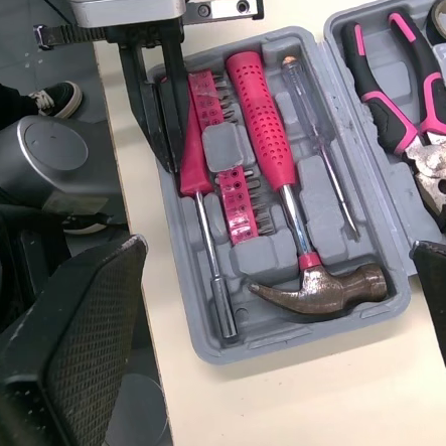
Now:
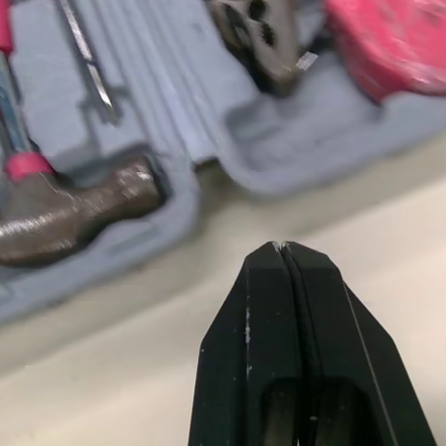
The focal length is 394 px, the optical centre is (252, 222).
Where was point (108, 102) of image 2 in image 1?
[353, 228]
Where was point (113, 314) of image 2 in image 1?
[342, 345]
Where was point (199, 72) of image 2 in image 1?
[411, 222]
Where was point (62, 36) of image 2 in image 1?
[330, 185]
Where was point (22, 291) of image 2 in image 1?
[317, 331]
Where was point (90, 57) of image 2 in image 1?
[342, 199]
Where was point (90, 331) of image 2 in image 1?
[329, 353]
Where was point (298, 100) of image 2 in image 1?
out of view
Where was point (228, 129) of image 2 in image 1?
hidden
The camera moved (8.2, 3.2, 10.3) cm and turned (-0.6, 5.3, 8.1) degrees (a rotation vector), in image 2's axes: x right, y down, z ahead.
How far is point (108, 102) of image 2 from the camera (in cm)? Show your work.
In image 1: (353, 228)
Lens distortion: small
With the camera's turn undone = (353, 228) rotated by (0.6, -5.3, -8.1) degrees = (315, 212)
Disparity in x = 315 - 108 = 207 px
Pixels from centre = 315 - 252 = 63 px
Depth = (focal length × move right - pixels from centre × move ahead) / disparity = (394 × 8.2 - 63 × 10.3) / 207 = (3230.8 - 648.9) / 207 = 2581.9 / 207 = 12.5 cm
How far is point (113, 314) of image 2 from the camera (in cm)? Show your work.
In image 1: (342, 345)
Lens distortion: small
With the camera's turn undone = (342, 345) rotated by (0.6, -5.3, -8.1) degrees = (320, 327)
Disparity in x = 320 - 113 = 207 px
Pixels from centre = 320 - 252 = 68 px
Depth = (focal length × move right - pixels from centre × move ahead) / disparity = (394 × 8.2 - 68 × 10.3) / 207 = (3230.8 - 700.4) / 207 = 2530.4 / 207 = 12.2 cm
